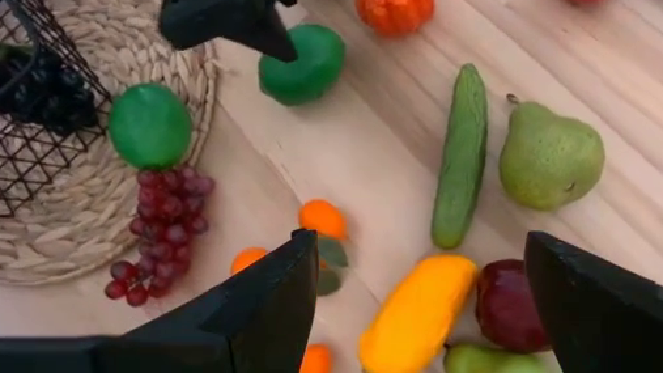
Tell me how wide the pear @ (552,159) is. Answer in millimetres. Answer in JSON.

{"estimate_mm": 76}

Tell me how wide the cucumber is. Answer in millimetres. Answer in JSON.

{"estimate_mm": 36}

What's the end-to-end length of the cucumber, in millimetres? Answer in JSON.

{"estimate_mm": 158}

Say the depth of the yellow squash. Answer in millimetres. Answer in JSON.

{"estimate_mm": 317}

